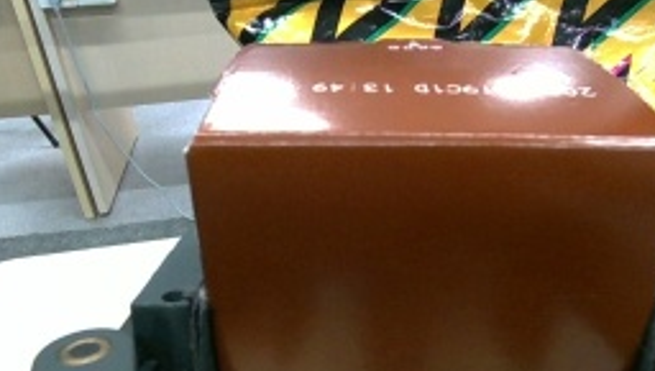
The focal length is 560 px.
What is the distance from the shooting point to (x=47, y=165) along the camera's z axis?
1925 millimetres

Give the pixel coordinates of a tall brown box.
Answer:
[441, 282]

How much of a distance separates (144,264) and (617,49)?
31.8 centimetres

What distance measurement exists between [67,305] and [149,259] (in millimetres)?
59

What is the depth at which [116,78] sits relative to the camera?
1460mm

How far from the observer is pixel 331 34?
0.648 feet

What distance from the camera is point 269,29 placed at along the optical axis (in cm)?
20.2

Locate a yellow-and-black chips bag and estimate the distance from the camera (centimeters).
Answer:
(528, 1), 19.2 centimeters

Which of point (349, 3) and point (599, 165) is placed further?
point (349, 3)

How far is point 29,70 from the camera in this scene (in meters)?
1.410

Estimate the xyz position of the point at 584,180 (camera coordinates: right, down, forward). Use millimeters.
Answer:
(28, -1, 59)

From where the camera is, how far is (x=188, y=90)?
1509 mm

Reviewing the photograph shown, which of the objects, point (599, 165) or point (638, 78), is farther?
point (638, 78)

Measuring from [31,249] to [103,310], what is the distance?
1.335 metres

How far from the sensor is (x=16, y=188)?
5.931 feet

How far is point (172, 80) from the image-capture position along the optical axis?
1.488 meters

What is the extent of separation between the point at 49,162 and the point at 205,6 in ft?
3.024

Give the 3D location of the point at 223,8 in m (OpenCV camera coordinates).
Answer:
(-0.038, -0.065, 0.208)

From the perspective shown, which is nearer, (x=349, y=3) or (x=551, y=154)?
(x=551, y=154)
